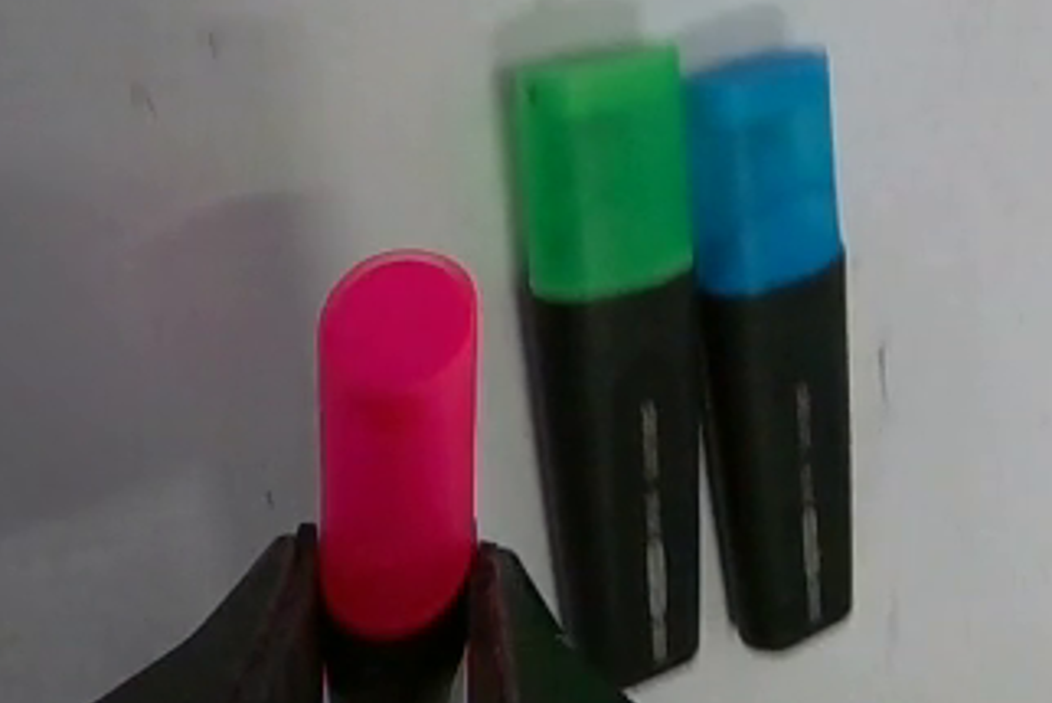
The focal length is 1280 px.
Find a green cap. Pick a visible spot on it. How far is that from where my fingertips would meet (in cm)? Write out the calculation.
Where the fingertips would meet: at (401, 572), depth ~ 14.9 cm
Green cap: at (599, 132), depth ~ 17.9 cm
Ahead = object depth - fingertip depth = 17.9 - 14.9 = 3.0 cm
Right of the fingertips ~ 2.6 cm
Down from the fingertips ~ -5.8 cm
Total distance = sqrt(ahead**2 + right**2 + down**2) = sqrt(3.0**2 + 2.6**2 + (-5.8)**2) = 7.0 cm
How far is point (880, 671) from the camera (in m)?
0.265
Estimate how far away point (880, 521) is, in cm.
25.1
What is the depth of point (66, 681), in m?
0.181
